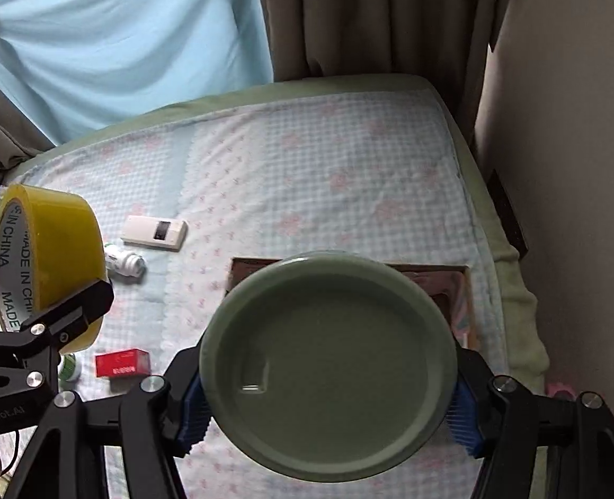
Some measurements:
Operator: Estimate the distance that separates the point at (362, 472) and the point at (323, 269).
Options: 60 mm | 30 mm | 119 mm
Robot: 60 mm
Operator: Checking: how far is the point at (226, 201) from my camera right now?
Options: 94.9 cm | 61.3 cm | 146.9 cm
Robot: 61.3 cm
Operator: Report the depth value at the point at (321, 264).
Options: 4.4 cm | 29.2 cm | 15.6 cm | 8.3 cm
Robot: 8.3 cm
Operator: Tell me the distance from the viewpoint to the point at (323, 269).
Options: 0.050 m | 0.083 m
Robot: 0.083 m
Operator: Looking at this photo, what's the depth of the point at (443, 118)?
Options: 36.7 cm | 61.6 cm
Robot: 61.6 cm
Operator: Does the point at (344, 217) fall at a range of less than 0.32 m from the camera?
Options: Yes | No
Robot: No
